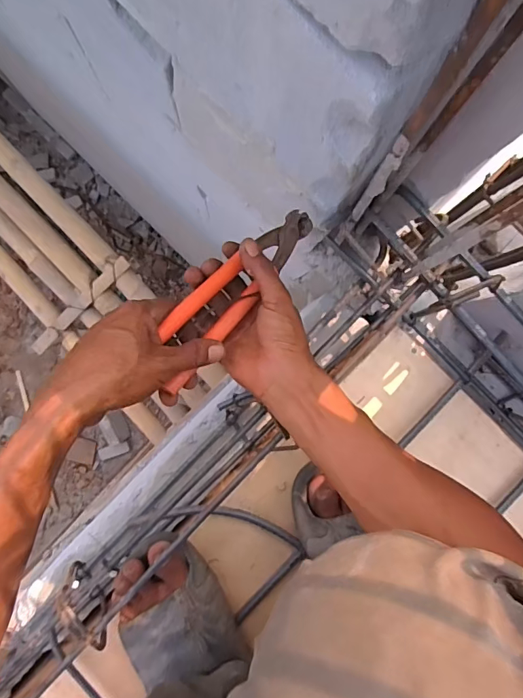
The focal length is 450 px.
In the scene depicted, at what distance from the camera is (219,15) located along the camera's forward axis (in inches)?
12.16

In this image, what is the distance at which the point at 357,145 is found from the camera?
318 millimetres

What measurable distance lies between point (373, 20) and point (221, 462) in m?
0.486

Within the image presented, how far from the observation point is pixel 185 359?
14.38 inches

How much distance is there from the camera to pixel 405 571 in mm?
156

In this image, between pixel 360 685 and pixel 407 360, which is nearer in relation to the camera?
pixel 360 685

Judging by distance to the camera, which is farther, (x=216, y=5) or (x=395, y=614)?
(x=216, y=5)

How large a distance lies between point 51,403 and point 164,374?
0.086 meters

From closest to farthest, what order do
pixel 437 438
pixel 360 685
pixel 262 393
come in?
1. pixel 360 685
2. pixel 262 393
3. pixel 437 438

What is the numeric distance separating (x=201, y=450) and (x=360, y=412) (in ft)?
0.868

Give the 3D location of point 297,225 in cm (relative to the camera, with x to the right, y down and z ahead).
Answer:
(3.6, -12.4, 45.0)

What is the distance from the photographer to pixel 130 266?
1178 millimetres

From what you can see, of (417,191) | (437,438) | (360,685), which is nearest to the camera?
(360,685)

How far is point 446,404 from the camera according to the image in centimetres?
54.7

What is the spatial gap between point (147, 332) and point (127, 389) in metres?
0.048

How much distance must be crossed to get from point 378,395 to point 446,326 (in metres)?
0.137

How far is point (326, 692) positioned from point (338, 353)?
1.570ft

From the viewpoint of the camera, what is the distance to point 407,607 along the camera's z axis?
14.1 centimetres

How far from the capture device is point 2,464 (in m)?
0.284

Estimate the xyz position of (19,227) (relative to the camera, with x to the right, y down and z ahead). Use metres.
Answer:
(-0.647, -0.325, 1.183)

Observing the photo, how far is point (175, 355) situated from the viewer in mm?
358

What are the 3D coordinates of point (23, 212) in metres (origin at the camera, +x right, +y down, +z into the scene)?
(-0.635, -0.364, 1.180)

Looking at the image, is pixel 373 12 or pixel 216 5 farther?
pixel 216 5
